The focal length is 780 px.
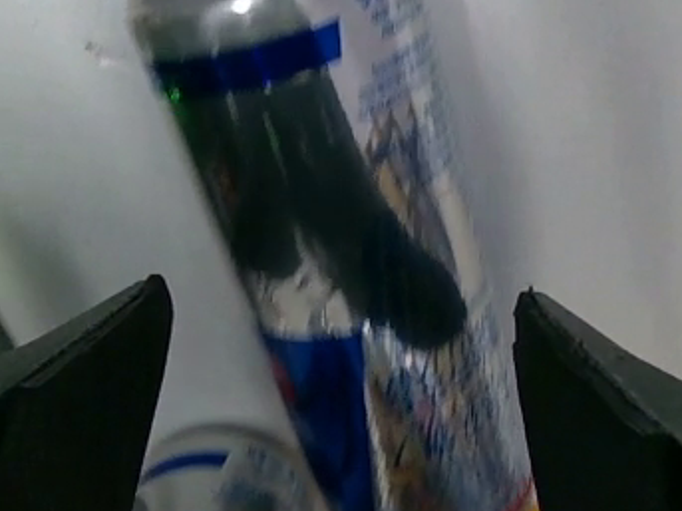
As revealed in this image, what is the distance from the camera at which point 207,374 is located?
21.5cm

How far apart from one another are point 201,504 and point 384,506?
5.6 cm

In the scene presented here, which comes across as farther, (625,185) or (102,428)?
(625,185)

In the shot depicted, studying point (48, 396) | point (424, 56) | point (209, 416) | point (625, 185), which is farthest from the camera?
point (209, 416)

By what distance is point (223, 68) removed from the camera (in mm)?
123

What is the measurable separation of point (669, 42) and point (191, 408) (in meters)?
0.15

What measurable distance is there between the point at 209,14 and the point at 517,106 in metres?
0.08

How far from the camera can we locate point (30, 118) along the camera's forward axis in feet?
0.59

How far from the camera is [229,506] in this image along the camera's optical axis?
20.1 cm

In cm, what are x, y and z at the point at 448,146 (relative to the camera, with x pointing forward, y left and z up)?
(14.3, -2.0, 2.0)

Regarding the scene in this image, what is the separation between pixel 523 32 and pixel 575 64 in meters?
0.01

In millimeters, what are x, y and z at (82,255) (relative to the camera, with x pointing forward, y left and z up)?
(198, 65, 0)

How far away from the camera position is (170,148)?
18.2 cm

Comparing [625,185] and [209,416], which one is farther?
[209,416]

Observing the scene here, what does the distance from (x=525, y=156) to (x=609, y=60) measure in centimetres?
2.8

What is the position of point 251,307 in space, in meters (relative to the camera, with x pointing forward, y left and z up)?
(0.153, 0.017, -0.010)

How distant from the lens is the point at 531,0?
16.2 centimetres

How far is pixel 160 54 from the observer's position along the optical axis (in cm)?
12.8

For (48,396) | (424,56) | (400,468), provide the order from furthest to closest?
(400,468)
(424,56)
(48,396)

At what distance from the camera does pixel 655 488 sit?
0.08 m

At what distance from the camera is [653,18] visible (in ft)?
0.54

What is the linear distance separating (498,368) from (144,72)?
0.333 feet

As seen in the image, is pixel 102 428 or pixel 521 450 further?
pixel 521 450
